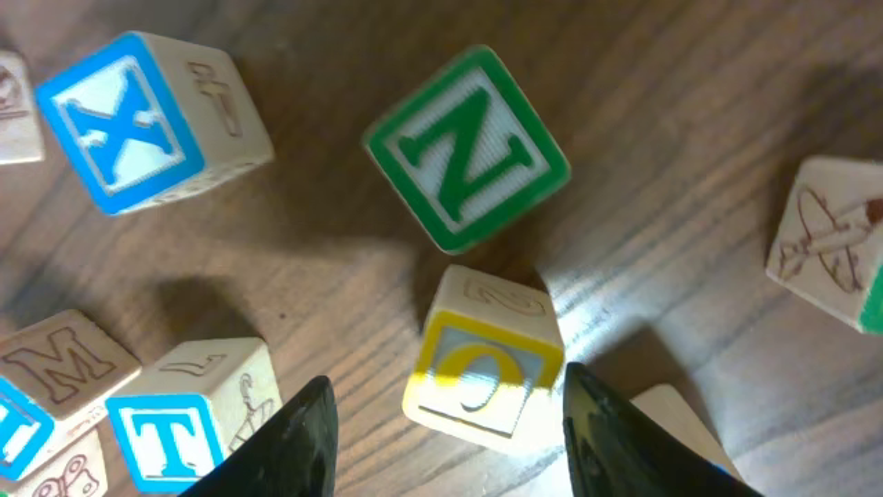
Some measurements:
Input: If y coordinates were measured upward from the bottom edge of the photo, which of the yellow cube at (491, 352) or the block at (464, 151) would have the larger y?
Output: The block.
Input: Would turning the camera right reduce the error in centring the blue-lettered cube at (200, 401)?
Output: No.
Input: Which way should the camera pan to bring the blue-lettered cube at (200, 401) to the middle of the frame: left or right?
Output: Left.
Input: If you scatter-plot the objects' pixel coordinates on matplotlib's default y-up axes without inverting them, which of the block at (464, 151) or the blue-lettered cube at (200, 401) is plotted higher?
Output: The blue-lettered cube.
